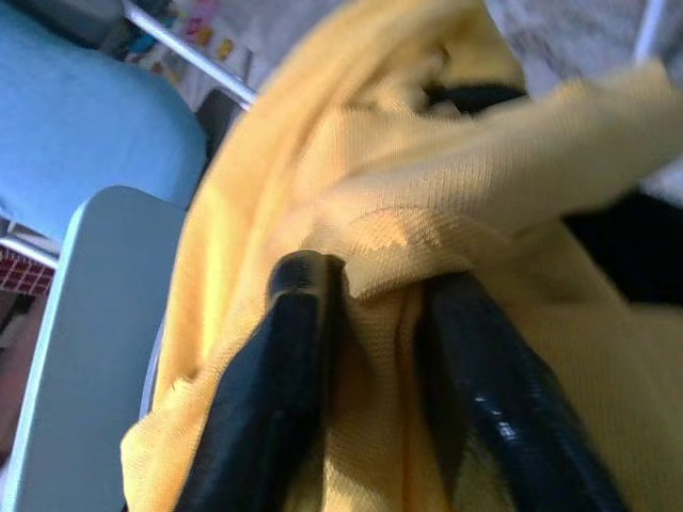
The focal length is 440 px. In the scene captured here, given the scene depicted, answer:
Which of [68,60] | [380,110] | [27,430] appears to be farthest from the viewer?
[68,60]

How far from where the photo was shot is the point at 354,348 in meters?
0.075

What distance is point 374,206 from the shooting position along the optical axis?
0.084 meters

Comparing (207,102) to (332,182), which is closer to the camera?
(332,182)

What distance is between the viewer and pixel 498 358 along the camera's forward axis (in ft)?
0.200

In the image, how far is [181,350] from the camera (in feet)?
0.637

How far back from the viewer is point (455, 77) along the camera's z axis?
195 mm

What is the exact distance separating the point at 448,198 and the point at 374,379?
0.035m

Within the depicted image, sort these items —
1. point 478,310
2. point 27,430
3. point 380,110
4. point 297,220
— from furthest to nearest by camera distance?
1. point 27,430
2. point 380,110
3. point 297,220
4. point 478,310

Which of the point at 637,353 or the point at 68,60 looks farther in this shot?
the point at 68,60

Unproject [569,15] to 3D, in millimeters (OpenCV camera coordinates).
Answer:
(455, -501, 853)

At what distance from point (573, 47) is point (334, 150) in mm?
917

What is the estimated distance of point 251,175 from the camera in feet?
0.575

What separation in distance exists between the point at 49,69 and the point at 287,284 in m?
0.708

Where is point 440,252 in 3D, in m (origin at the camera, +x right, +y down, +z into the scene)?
(0.016, -0.002, 0.074)

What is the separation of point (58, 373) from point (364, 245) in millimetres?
318

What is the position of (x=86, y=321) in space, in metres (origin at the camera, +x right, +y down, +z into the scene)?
(-0.199, 0.046, 0.328)

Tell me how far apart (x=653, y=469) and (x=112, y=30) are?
806 millimetres

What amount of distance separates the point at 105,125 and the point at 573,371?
71.0 cm

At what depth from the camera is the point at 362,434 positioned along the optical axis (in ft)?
0.239

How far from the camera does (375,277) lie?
7.4cm

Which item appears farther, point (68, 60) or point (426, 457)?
point (68, 60)

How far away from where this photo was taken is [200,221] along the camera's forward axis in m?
0.192
